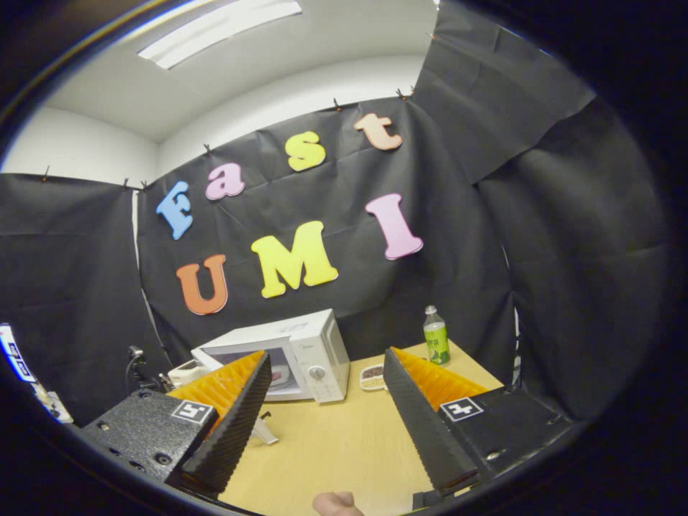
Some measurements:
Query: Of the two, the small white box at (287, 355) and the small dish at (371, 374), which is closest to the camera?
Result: The small white box.
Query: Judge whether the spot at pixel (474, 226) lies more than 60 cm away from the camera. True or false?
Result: True.
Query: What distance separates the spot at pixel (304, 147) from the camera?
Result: 106.3 cm.
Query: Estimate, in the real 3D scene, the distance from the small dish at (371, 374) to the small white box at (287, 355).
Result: 29.3 cm.
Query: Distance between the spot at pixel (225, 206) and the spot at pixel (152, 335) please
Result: 97.4 cm.
